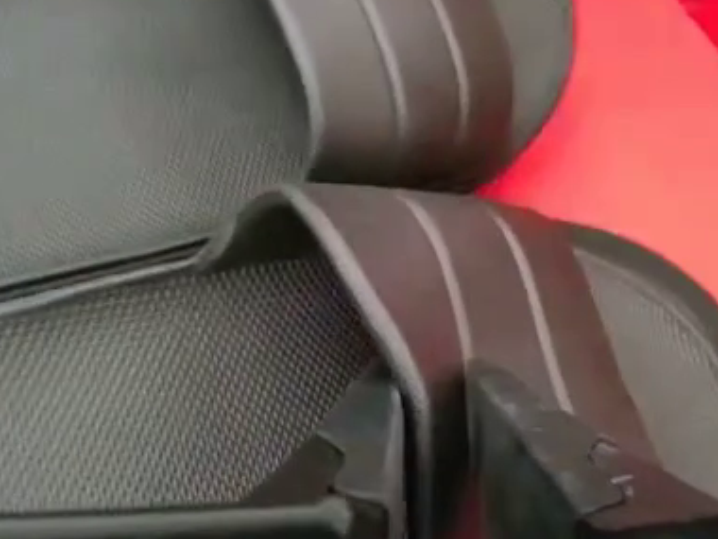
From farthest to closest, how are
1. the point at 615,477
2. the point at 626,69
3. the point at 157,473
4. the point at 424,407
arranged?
the point at 626,69 > the point at 157,473 > the point at 424,407 > the point at 615,477

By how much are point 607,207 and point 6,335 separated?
197mm

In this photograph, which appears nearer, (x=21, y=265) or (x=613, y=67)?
(x=21, y=265)

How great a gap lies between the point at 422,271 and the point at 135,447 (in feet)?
0.27

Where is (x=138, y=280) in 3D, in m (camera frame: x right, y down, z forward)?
(-0.056, 0.003, 0.159)

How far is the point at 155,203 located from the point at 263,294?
0.144 ft

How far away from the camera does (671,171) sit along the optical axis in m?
0.23

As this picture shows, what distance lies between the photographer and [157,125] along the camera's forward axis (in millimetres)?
186

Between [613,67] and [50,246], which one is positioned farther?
[613,67]

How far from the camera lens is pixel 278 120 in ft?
0.63

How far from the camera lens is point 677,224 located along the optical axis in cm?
22.1

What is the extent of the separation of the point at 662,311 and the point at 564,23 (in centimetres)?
10.1

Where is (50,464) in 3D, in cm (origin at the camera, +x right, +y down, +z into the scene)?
(-6.9, 4.4, 13.8)

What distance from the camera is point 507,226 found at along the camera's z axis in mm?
132

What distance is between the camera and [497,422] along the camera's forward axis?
83 mm

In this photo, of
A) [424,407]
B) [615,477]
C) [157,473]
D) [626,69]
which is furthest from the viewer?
[626,69]

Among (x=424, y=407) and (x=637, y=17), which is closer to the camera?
(x=424, y=407)

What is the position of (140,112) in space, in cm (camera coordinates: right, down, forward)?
(-6.6, -4.8, 18.7)

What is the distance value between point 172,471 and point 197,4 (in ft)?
0.48

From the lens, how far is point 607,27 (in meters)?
0.25

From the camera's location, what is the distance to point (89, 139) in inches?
7.14

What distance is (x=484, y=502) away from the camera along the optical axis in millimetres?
91

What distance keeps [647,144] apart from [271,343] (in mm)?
167
